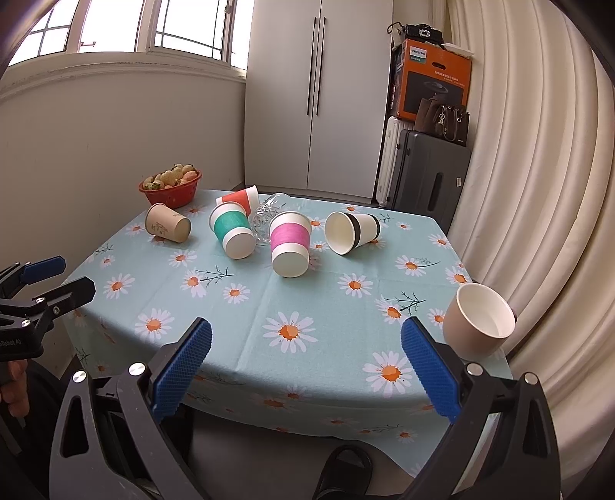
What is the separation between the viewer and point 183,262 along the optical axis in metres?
0.379

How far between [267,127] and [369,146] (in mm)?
743

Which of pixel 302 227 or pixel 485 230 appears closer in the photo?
pixel 302 227

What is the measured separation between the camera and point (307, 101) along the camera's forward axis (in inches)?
53.99

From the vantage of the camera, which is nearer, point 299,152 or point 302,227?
point 302,227

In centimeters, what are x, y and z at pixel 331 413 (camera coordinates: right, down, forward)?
(3.4, 19.6, 24.6)

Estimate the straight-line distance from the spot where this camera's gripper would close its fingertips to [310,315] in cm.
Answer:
18.2

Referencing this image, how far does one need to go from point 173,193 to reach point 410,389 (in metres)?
0.610

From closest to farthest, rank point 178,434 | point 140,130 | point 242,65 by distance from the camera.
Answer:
1. point 178,434
2. point 140,130
3. point 242,65

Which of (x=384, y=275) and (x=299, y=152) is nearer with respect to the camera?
(x=384, y=275)

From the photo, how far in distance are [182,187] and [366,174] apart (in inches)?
54.81

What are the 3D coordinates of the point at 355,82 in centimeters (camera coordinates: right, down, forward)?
(34.1, -115.7, 123.9)

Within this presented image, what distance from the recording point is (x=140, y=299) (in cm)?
29.4

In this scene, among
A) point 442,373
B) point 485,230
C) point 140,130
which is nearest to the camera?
point 442,373

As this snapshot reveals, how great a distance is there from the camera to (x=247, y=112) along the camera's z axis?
57.47 inches

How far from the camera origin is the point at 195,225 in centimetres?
48.5

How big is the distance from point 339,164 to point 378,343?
154.0 centimetres

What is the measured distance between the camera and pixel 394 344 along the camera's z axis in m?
0.268

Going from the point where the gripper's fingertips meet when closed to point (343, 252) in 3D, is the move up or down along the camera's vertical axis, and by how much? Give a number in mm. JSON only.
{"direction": "up", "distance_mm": 42}

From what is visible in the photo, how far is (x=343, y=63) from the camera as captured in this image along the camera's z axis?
1171 mm

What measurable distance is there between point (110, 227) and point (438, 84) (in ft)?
5.701

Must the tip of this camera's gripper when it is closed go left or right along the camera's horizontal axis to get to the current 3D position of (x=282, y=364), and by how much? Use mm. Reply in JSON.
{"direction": "left", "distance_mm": 26}

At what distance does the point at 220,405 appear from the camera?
317 millimetres

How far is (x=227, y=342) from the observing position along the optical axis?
0.854 ft

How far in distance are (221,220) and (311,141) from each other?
138.4 centimetres

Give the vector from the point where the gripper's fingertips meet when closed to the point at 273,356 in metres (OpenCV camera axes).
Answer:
(-0.037, 0.078, 0.122)

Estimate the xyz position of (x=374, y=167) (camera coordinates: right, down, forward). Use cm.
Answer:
(50.6, -63.3, 156.6)
